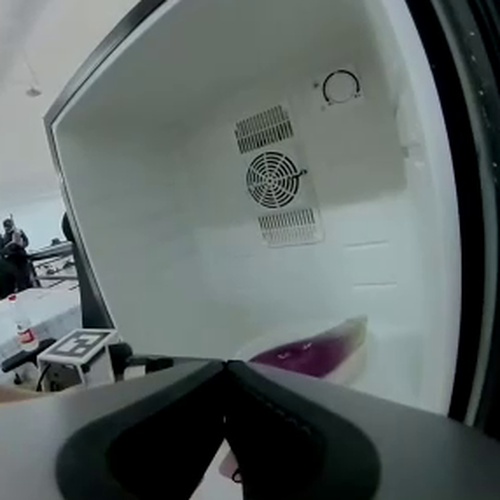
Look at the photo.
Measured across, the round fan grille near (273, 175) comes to 0.079 m.
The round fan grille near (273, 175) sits 0.385 m from the camera.
